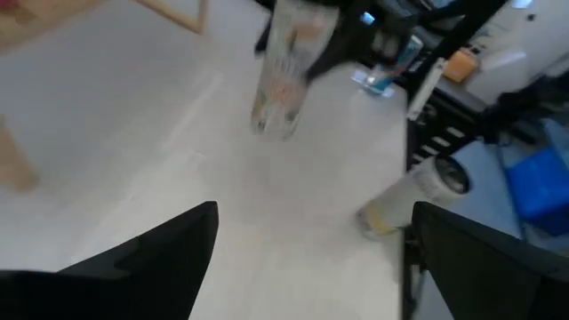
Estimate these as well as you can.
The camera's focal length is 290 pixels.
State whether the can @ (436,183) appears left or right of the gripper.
right

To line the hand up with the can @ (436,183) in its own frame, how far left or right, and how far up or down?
right 155 mm, down 75 mm

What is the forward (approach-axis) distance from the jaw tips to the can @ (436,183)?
approx. 196 mm

